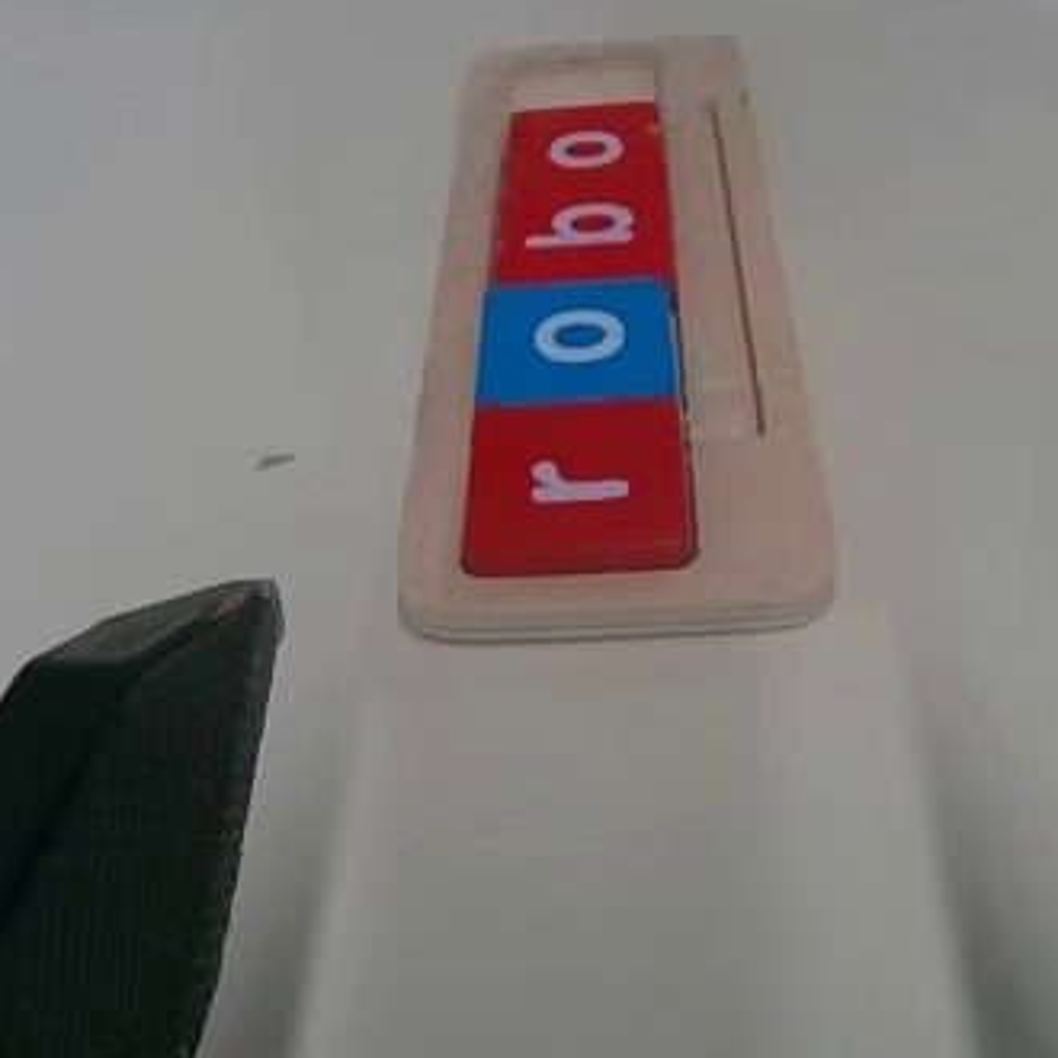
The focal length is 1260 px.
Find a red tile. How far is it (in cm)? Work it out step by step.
Pixel: (578, 488)
Opposite edges: (469, 494), (687, 483)
Span in the image = sqrt((687 - 469)**2 + (494 - 483)**2) = 218 px
Physical span ~ 3.0 cm
Depth = focal length * physical span / span in the image = 1260 * 3.0 / 218 = 17.3 cm
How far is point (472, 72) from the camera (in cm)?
27.4
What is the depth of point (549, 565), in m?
0.168
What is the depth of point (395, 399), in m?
0.203
